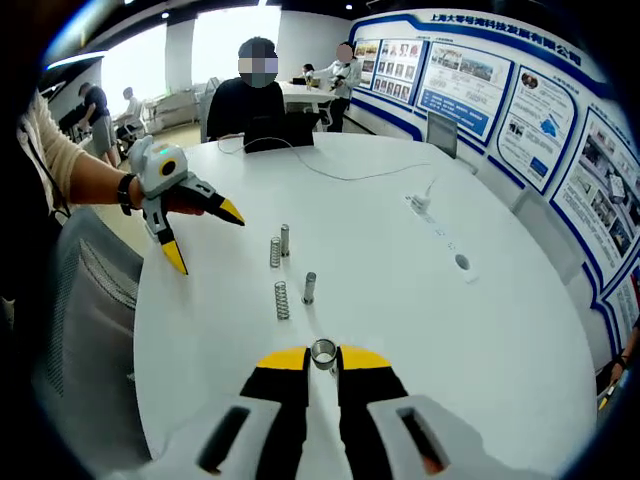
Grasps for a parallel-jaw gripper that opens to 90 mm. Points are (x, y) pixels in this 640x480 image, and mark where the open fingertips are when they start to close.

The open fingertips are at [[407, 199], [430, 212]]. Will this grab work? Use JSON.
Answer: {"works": true}

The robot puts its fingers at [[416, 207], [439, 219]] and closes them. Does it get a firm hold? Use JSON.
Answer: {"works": false, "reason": "finger_hits_object"}

